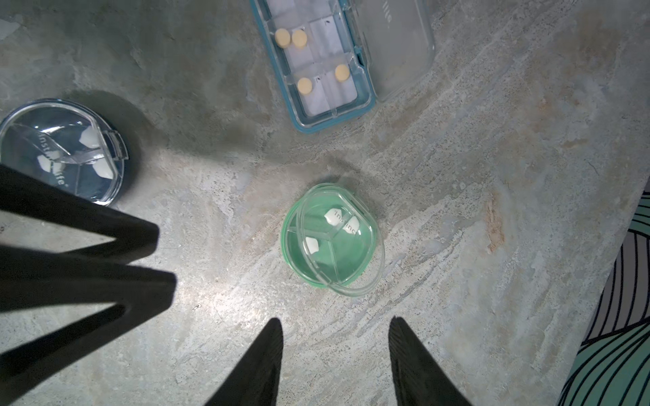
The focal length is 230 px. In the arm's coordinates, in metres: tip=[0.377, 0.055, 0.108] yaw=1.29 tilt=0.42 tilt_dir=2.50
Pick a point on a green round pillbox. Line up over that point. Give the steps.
Green round pillbox: at (327, 242)
Where the gripper would land: (314, 260)
Offset right in the picture ≈ 0.010 m
Offset up in the picture ≈ 0.012 m
Picture right, in the arm's axes = (cos(yaw), sin(yaw)) = (cos(1.29), sin(1.29)) = (0.277, 0.961)
Picture up, in the arm's axes = (-sin(yaw), cos(yaw)) = (-0.961, 0.277)
Move = offset right × picture right + offset up × picture up = 0.010 × (0.277, 0.961) + 0.012 × (-0.961, 0.277) = (-0.009, 0.013) m
Target = tip + move = (0.377, 0.055) + (-0.009, 0.013) = (0.368, 0.068) m
Distance to move = √((-0.009)² + 0.013²) = 0.016 m
Lined up to begin with (within 0.02 m)? 0.016 < 0.02, so yes
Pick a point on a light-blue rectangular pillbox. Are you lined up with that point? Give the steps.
Light-blue rectangular pillbox: at (327, 70)
Where the gripper would land: (314, 260)
Offset right in the picture ≈ 0.010 m
Offset up in the picture ≈ 0.141 m
Picture right, in the arm's axes = (cos(yaw), sin(yaw)) = (cos(1.29), sin(1.29)) = (0.277, 0.961)
Picture up, in the arm's axes = (-sin(yaw), cos(yaw)) = (-0.961, 0.277)
Move = offset right × picture right + offset up × picture up = 0.010 × (0.277, 0.961) + 0.141 × (-0.961, 0.277) = (-0.133, 0.049) m
Target = tip + move = (0.377, 0.055) + (-0.133, 0.049) = (0.244, 0.104) m
Distance to move = √((-0.133)² + 0.049²) = 0.142 m
Lined up (within 0.02 m)? 0.142 ≥ 0.02, so no
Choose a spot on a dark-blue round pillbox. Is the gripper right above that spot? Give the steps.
Dark-blue round pillbox: at (63, 151)
Where the gripper would land: (314, 260)
Offset right in the picture ≈ -0.173 m
Offset up in the picture ≈ 0.077 m
Picture right, in the arm's axes = (cos(yaw), sin(yaw)) = (cos(1.29), sin(1.29)) = (0.277, 0.961)
Picture up, in the arm's axes = (-sin(yaw), cos(yaw)) = (-0.961, 0.277)
Move = offset right × picture right + offset up × picture up = -0.173 × (0.277, 0.961) + 0.077 × (-0.961, 0.277) = (-0.122, -0.145) m
Target = tip + move = (0.377, 0.055) + (-0.122, -0.145) = (0.255, -0.090) m
Distance to move = √((-0.122)² + (-0.145)²) = 0.189 m
Lined up (within 0.02 m)? 0.189 ≥ 0.02, so no
